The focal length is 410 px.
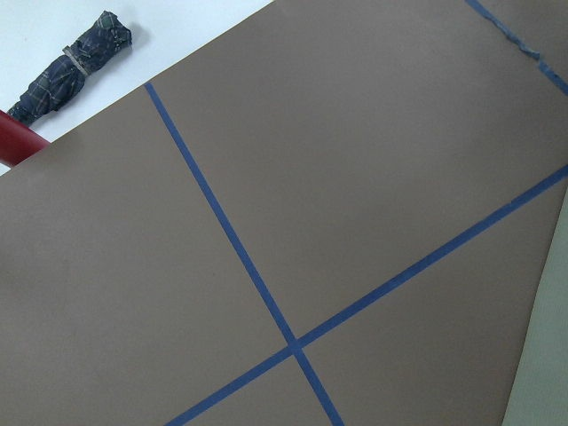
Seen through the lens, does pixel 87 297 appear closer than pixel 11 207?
Yes

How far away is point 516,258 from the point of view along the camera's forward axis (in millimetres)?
412

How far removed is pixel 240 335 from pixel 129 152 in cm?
27.9

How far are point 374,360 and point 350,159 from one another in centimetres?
22.0

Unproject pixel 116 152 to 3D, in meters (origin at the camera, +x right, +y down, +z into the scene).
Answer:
(-0.220, -0.083, 0.541)

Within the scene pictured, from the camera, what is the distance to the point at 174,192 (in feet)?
1.66

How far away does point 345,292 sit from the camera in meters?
0.43

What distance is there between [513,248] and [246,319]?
11.18 inches

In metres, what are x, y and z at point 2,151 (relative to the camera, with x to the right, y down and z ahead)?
(-0.388, -0.088, 0.565)

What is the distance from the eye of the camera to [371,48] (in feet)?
1.70

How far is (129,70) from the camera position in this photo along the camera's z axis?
71.2 centimetres

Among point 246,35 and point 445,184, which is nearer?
point 445,184

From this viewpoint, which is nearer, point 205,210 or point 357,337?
point 357,337

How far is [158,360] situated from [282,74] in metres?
0.37

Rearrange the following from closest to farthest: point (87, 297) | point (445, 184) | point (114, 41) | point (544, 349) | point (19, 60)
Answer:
point (544, 349) < point (445, 184) < point (87, 297) < point (114, 41) < point (19, 60)

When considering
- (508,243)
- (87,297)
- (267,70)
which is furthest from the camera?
(267,70)

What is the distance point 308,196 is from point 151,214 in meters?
0.19

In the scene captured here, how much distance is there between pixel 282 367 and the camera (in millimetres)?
421

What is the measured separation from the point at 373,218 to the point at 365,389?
0.17 meters

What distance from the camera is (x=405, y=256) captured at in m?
0.43

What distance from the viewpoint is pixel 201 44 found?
0.70 meters

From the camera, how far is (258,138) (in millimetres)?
509

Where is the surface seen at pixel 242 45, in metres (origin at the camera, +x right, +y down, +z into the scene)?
(-0.056, -0.229, 0.556)
